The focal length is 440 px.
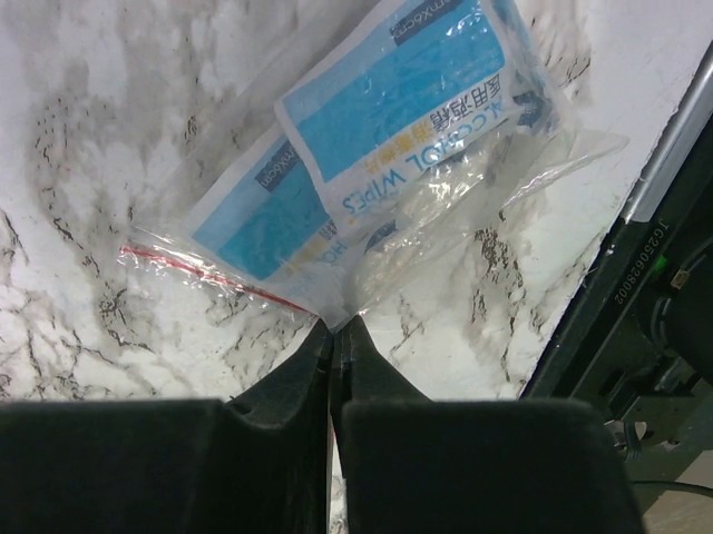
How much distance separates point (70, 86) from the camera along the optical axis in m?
0.102

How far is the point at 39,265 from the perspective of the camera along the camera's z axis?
0.413 feet

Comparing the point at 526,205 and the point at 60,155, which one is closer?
the point at 60,155

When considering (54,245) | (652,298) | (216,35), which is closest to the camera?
(216,35)

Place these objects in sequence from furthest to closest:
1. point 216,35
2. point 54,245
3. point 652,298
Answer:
point 652,298, point 54,245, point 216,35

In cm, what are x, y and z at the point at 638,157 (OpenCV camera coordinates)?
(8.6, -3.4, 13.3)

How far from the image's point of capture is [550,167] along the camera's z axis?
0.131 metres

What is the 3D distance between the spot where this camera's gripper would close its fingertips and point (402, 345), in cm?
2.9

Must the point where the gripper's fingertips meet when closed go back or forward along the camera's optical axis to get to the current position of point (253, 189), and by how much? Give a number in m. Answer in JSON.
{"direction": "back", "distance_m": 0.029}

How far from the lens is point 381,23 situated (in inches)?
3.92

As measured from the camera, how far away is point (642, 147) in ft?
0.430

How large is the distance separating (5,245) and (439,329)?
0.138 m

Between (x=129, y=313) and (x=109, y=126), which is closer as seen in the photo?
(x=109, y=126)

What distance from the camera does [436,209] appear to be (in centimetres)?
13.0

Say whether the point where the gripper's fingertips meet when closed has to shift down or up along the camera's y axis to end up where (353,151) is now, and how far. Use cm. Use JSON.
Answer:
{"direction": "up", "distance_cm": 4.7}

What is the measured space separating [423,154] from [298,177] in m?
0.034

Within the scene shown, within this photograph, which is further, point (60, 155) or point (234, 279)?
point (234, 279)

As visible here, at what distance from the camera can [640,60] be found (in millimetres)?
117

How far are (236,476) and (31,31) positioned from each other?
4.36 inches

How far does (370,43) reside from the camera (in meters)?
0.101

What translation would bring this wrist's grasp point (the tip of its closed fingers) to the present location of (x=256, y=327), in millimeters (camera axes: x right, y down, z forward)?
(-28, 2, 0)

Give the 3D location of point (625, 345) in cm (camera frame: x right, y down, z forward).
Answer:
(10.5, 3.0, 17.0)

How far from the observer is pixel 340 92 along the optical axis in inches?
4.10

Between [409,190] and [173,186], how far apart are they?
0.210 feet

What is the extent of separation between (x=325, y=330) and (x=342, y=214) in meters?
0.034

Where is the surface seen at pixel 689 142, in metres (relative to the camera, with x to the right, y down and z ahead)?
(0.102, -0.039, 0.134)

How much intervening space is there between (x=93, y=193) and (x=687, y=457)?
30.2 centimetres
